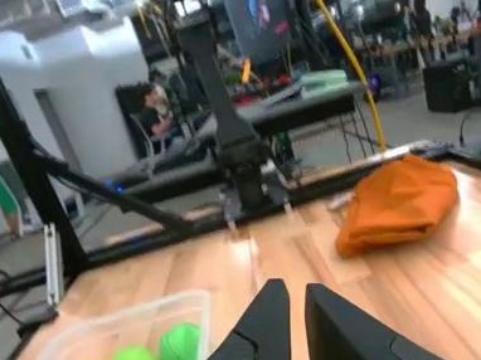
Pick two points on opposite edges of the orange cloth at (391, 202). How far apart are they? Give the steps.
Real size ≈ 15.3 cm
Edges: (348, 214), (455, 186)
Apparent size = √((455 - 348)² + (214 - 186)²) = 111 px
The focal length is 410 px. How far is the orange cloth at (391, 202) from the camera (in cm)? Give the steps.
Distance = focal length × real size / apparent size = 410 × 15.3 / 111 = 56.5 cm
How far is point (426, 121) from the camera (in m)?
4.401
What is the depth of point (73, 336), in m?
0.407
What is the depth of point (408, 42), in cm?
488.6
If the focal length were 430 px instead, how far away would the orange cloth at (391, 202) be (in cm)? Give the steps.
Distance = focal length × real size / apparent size = 430 × 15.3 / 111 = 59.3 cm
